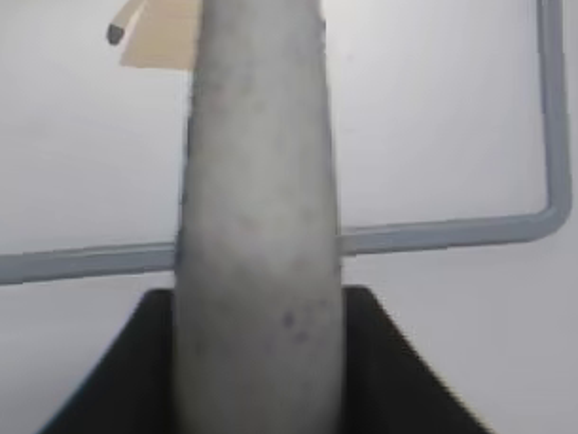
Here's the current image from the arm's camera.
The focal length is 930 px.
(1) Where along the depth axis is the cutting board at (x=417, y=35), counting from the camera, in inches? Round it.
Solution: It's 12 inches away.
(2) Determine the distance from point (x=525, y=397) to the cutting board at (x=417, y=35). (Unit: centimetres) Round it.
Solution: Straight line: 12 centimetres.
